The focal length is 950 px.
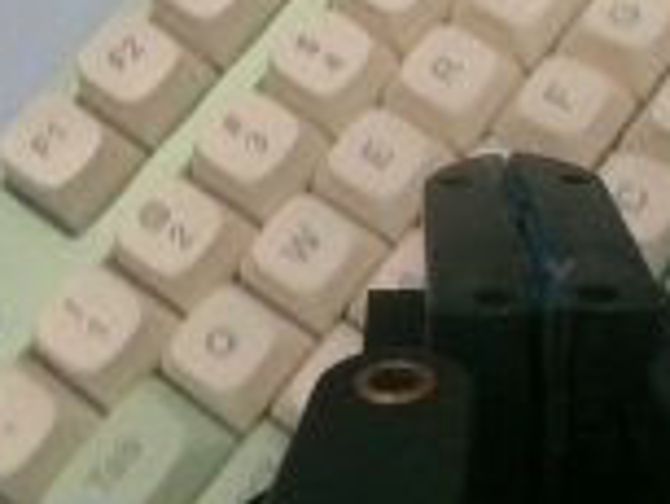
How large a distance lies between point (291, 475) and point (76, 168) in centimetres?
10.4

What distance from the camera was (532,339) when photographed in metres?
0.085

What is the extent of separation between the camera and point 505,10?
0.514 ft

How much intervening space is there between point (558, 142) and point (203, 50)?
6.4cm

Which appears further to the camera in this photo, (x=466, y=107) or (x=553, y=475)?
(x=466, y=107)

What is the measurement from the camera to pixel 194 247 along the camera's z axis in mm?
150

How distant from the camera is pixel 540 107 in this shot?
148mm

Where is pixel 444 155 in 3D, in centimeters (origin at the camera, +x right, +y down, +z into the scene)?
(1.8, -1.5, 15.2)

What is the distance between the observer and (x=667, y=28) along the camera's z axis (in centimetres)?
14.9

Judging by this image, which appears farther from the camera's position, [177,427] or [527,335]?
[177,427]

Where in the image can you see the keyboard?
(251, 168)

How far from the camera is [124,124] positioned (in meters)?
0.166

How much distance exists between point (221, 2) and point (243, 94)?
0.019m

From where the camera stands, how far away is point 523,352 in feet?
0.276

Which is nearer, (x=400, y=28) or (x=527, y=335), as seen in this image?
(x=527, y=335)

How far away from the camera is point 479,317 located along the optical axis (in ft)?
0.276

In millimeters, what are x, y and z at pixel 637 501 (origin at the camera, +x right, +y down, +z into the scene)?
(28, 23, 83)
